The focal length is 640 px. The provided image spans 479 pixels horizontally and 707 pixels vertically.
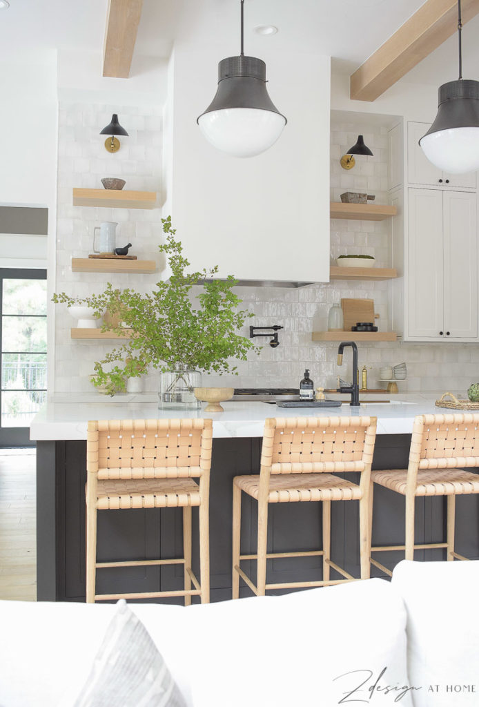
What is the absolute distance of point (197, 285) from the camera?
4.75 meters

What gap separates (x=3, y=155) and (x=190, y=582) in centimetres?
358

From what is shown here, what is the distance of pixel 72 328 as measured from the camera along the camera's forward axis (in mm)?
4645

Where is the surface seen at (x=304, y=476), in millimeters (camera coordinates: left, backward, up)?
(-268, -2658, -512)

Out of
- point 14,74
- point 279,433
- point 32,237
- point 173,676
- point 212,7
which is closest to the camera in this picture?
point 173,676

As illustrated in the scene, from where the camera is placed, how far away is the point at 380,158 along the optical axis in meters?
5.34

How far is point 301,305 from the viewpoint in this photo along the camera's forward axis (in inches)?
203

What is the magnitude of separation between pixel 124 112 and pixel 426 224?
8.23 feet

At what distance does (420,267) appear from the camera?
16.6 ft

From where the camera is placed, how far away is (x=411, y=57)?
4129 mm

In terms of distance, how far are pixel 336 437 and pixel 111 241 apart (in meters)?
2.80

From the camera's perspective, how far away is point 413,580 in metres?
1.16

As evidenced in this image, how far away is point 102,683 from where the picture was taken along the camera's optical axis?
845mm

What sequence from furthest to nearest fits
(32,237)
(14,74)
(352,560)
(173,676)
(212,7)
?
1. (32,237)
2. (14,74)
3. (212,7)
4. (352,560)
5. (173,676)

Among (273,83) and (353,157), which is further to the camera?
(353,157)

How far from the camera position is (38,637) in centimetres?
103

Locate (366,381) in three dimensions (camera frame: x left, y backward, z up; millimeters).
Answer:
(-1037, -5207, -228)

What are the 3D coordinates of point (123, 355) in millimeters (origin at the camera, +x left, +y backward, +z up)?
(878, -4855, -18)

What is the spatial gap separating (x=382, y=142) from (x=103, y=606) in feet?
16.4

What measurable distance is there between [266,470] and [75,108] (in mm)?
3593

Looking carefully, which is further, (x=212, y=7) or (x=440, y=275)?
(x=440, y=275)

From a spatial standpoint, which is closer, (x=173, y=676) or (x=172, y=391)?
(x=173, y=676)

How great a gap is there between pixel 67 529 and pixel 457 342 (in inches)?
146
